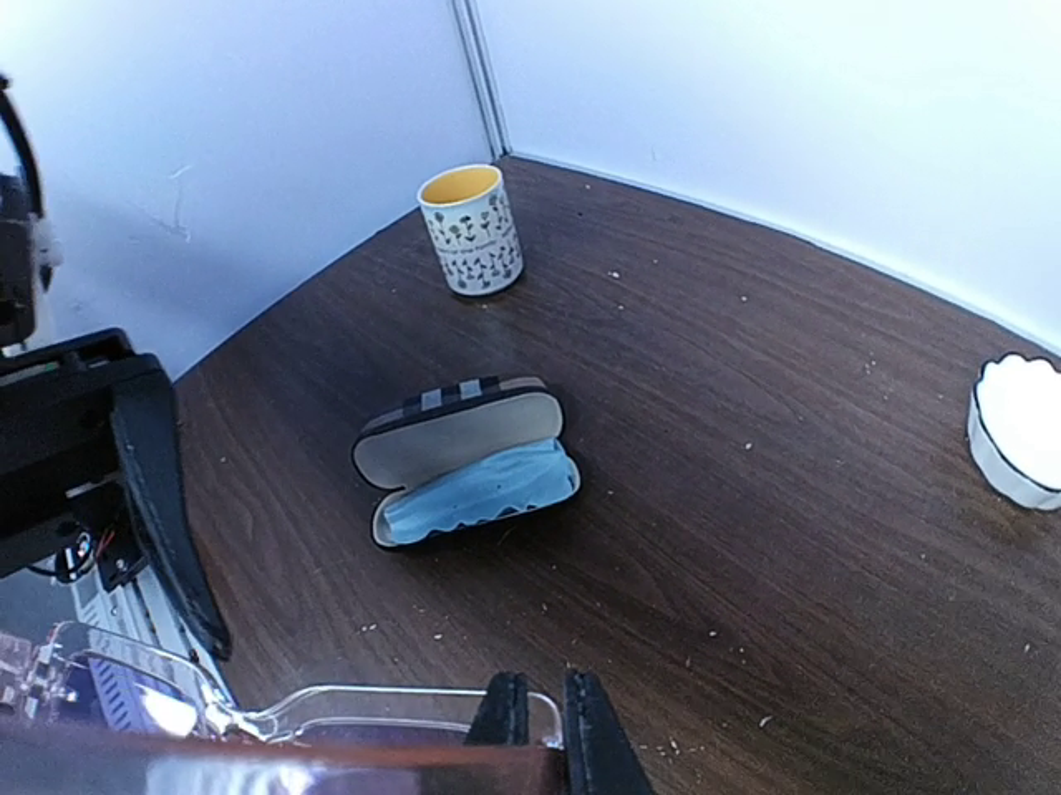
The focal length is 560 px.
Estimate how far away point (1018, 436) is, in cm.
31.9
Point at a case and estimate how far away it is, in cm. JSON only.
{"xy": [455, 426], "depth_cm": 39.8}
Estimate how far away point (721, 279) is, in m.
0.551
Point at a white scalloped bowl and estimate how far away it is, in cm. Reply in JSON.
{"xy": [1015, 406], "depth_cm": 34.3}
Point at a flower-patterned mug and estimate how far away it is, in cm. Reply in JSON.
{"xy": [466, 211], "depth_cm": 51.8}
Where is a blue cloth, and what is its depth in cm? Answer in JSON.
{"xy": [521, 479], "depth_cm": 40.3}
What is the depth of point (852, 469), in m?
0.377
